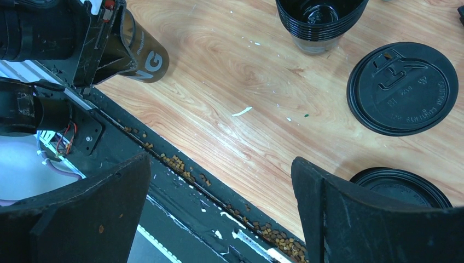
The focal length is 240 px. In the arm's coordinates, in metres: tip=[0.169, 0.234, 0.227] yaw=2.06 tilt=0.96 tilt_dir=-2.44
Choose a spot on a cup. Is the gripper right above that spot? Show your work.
Cup: at (316, 29)
Going straight down, the gripper lands at: (268, 148)
Error right in the picture ≈ 0.066 m
Error up in the picture ≈ 0.117 m
Picture right, in the arm's axes = (cos(yaw), sin(yaw)) = (cos(2.06), sin(2.06)) = (-0.470, 0.883)
Picture up, in the arm's axes = (-sin(yaw), cos(yaw)) = (-0.883, -0.470)
Move = error right · picture right + error up · picture up = 0.066 · (-0.470, 0.883) + 0.117 · (-0.883, -0.470) = (-0.134, 0.003) m
New position = tip + move = (0.169, 0.234) + (-0.134, 0.003) = (0.035, 0.237) m
Distance to move = √((-0.134)² + 0.003²) = 0.134 m
Lined up (within 0.02 m)? 0.134 ≥ 0.02, so no
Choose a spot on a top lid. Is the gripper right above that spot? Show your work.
Top lid: at (403, 85)
Going straight down, the gripper lands at: (268, 148)
Error right in the picture ≈ 0.142 m
Error up in the picture ≈ 0.062 m
Picture right, in the arm's axes = (cos(yaw), sin(yaw)) = (cos(2.06), sin(2.06)) = (-0.470, 0.883)
Picture up, in the arm's axes = (-sin(yaw), cos(yaw)) = (-0.883, -0.470)
Move = error right · picture right + error up · picture up = 0.142 · (-0.470, 0.883) + 0.062 · (-0.883, -0.470) = (-0.121, 0.096) m
New position = tip + move = (0.169, 0.234) + (-0.121, 0.096) = (0.048, 0.330) m
Distance to move = √((-0.121)² + 0.096²) = 0.154 m
Lined up (within 0.02 m)? 0.154 ≥ 0.02, so no
